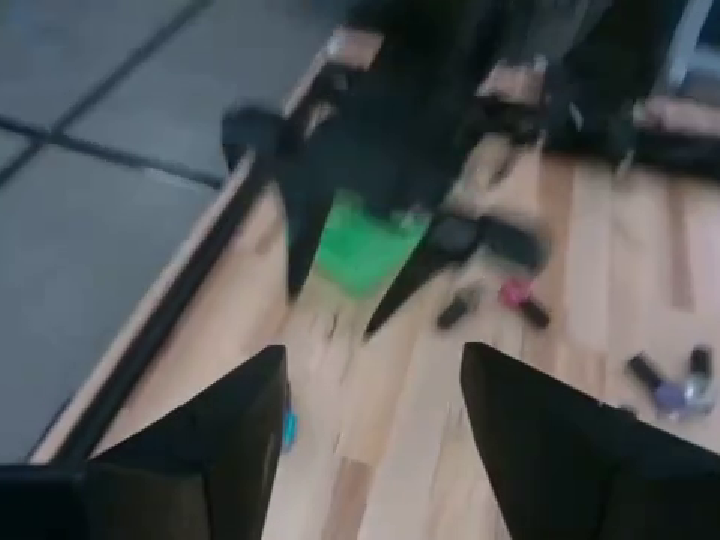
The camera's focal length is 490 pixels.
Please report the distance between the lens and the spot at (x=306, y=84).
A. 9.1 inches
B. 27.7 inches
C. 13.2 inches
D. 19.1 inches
B

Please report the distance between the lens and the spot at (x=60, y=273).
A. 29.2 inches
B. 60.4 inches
B

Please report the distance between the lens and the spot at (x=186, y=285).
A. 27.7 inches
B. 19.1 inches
B

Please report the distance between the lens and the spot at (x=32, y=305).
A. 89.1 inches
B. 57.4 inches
B

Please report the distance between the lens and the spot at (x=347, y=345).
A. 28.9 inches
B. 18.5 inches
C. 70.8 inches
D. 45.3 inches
B

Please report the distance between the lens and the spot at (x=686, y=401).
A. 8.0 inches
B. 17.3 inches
B

